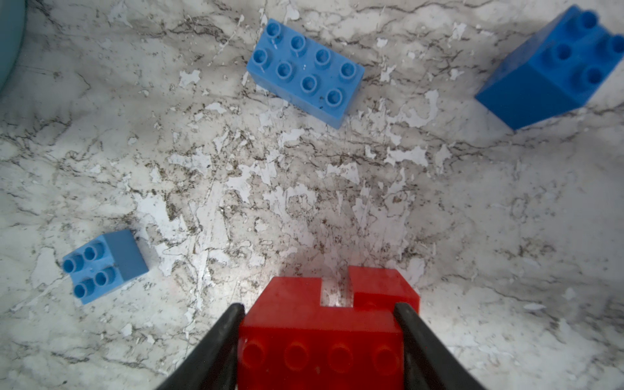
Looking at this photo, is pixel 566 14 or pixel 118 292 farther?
pixel 118 292

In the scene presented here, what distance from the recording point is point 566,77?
0.101 metres

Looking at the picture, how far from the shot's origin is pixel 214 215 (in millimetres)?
151

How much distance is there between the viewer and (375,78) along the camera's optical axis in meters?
0.143

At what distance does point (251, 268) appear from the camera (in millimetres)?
149

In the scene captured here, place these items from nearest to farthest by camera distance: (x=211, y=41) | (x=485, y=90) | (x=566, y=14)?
(x=566, y=14)
(x=485, y=90)
(x=211, y=41)

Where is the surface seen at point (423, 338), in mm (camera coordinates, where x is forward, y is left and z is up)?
(61, -31, -38)

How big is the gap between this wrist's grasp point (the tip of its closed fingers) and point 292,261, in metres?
0.054

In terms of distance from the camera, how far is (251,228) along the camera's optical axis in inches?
5.86

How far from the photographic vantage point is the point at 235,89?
0.490ft

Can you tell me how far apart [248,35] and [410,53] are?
109 millimetres

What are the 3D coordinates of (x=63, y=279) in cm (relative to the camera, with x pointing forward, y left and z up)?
(15.9, 18.3, -5.8)

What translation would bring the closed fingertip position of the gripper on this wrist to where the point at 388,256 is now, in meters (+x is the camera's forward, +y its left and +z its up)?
(0.047, -0.048, 0.013)

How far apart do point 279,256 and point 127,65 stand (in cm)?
16.6

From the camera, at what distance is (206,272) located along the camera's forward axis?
0.151 m

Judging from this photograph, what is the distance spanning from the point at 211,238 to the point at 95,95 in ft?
0.421

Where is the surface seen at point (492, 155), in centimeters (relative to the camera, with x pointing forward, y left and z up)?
(13.8, -11.3, 2.2)

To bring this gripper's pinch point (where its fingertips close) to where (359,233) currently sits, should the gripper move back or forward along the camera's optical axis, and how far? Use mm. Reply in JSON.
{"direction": "forward", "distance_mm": 48}

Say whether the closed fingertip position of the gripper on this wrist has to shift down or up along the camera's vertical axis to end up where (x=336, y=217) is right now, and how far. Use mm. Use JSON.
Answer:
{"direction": "up", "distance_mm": 36}

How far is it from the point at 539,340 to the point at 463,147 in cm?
12.1

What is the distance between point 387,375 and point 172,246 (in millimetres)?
150

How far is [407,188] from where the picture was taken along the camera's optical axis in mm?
141

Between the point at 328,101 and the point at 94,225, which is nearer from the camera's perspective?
the point at 328,101

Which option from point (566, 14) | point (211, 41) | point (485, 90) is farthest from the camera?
point (211, 41)

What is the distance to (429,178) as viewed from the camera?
140mm

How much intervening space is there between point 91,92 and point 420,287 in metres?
0.261
